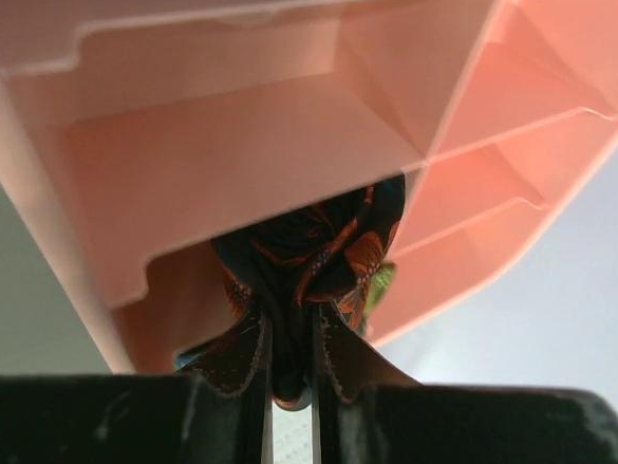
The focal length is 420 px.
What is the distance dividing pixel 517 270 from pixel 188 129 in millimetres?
329

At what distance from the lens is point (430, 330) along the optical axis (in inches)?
19.62

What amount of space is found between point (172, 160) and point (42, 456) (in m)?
0.115

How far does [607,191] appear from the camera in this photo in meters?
0.289

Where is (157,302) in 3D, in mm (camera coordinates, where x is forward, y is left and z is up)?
(166, 61, -29)

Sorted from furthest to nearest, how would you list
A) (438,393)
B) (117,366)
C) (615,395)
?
(615,395), (117,366), (438,393)

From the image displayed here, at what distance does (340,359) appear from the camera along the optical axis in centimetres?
8.2

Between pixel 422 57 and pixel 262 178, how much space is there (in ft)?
0.224

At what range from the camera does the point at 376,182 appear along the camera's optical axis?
0.152 metres

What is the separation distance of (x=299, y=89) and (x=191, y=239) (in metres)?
0.088

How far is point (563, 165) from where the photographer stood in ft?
0.737

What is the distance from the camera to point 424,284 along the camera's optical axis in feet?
0.857

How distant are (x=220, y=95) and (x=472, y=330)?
38.1 cm

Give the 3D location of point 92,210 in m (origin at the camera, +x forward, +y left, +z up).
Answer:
(0.117, 0.062, 0.006)

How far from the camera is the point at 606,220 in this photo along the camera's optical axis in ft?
0.967

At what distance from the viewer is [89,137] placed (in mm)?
136

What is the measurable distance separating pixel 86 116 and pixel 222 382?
0.378 feet

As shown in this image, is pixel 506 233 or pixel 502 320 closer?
pixel 506 233

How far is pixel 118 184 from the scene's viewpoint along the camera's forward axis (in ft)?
0.409

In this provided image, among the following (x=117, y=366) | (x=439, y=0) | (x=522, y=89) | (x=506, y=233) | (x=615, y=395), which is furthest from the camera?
(x=615, y=395)

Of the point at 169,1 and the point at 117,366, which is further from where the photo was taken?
the point at 117,366

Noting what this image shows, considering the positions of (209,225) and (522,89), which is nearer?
(209,225)

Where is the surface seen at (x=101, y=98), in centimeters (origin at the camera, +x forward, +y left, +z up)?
(14.0, 7.0, 4.5)
